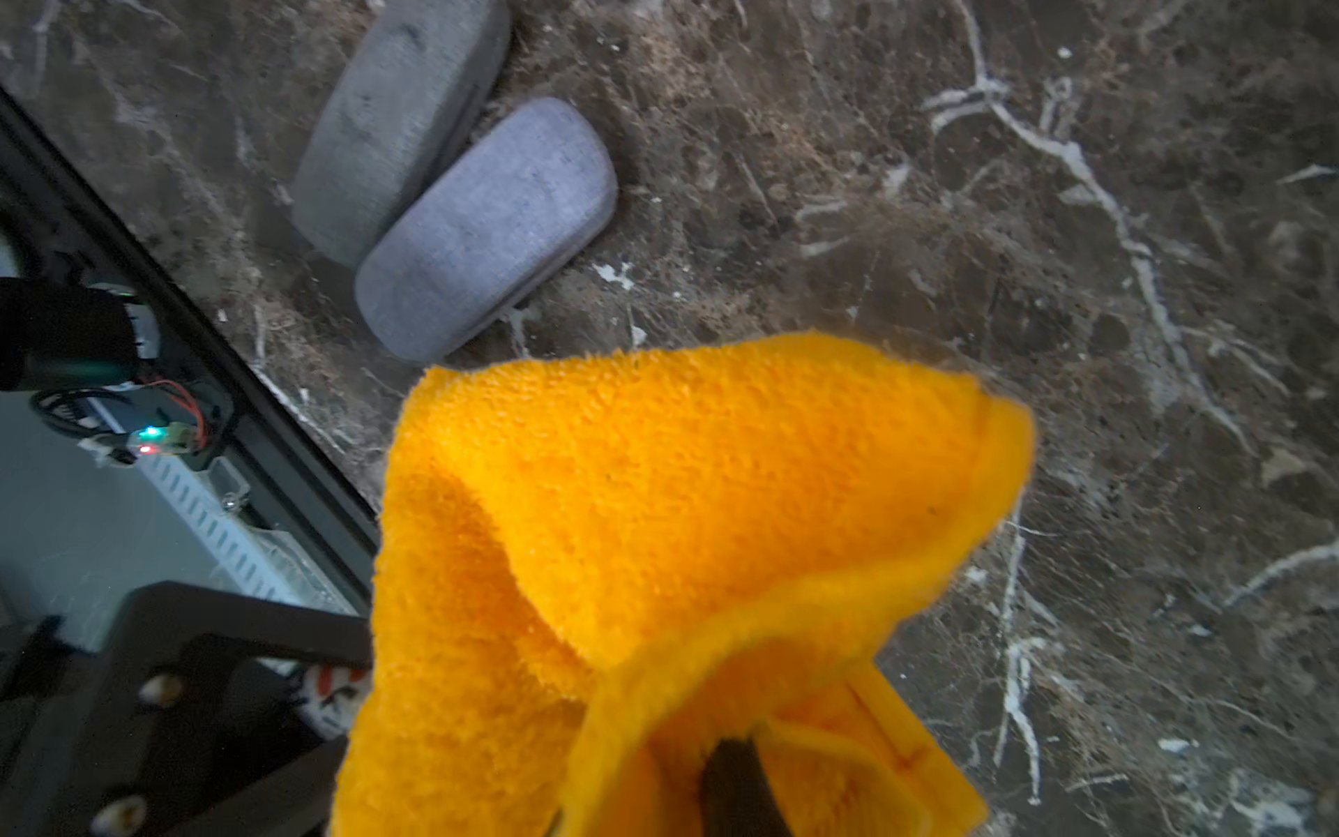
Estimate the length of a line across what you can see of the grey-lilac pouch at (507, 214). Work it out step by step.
Actual size ≈ 15.7 cm
Edge pixels: (374, 331), (597, 136)
Apparent size = √((597 − 374)² + (331 − 136)²) = 296 px
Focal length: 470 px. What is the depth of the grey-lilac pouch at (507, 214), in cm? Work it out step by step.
Distance = focal length × actual size ÷ apparent size = 470 × 15.7 ÷ 296 = 24.9 cm
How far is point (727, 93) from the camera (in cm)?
23.2
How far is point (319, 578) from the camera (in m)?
0.331
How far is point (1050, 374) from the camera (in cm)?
21.5
